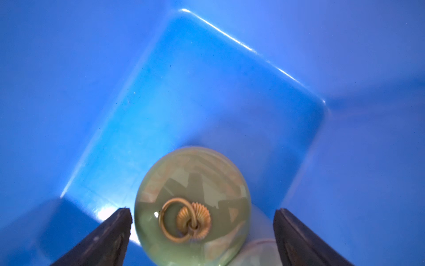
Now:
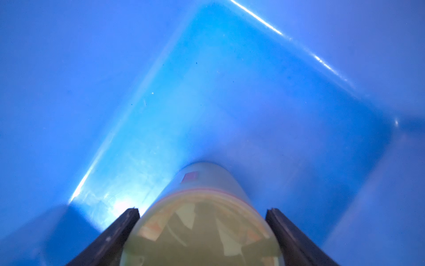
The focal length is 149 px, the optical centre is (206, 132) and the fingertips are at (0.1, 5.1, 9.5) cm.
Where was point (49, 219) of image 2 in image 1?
[43, 213]
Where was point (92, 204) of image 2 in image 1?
[84, 196]
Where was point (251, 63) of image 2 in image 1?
[216, 64]
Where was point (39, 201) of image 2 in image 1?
[34, 195]
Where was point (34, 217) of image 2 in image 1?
[29, 210]
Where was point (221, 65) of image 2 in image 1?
[192, 66]
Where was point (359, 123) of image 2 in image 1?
[300, 106]
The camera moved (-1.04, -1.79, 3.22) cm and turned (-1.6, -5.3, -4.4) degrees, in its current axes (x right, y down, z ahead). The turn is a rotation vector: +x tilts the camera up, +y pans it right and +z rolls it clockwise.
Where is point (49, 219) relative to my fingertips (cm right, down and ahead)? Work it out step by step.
Same point in image 1: (43, 213)
Lens distortion: small
Without the rotation = (43, 213) rotated by (1.6, 5.3, 4.4) degrees = (68, 190)
Disparity in y = 190 − 219 = -29 px
Pixels from centre = 190 − 132 = 58 px
Depth = (focal length × move down − pixels from centre × move ahead) / disparity = (149 × (-1.79) − 58 × 3.22) / (-29) = (-266.71 − 186.76) / (-29) = -453.47 / (-29) = 15.6 cm
Right of the camera ≈ -16.5 cm
Down from the camera ≈ 8.5 cm
From the fingertips = (right, down, depth) − fingertips = (-16.5, 8.5, 15.6) − (0.1, 5.1, 9.5) = (-16.6, 3.4, 6.1) cm
Would the fingertips close on that exact spot? no
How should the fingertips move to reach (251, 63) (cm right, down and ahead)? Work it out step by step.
Same point in image 1: (216, 64)
Lens distortion: small, but non-square pixels can throw off triangulation
Depth by eye ≈ 15.2 cm
Right of the camera ≈ 4.7 cm
Down from the camera ≈ -6.6 cm
From the fingertips = (right, down, depth) − fingertips = (4.7, -6.6, 15.2) − (0.1, 5.1, 9.5) = (4.6, -11.7, 5.7) cm
Would the fingertips close on that exact spot? no
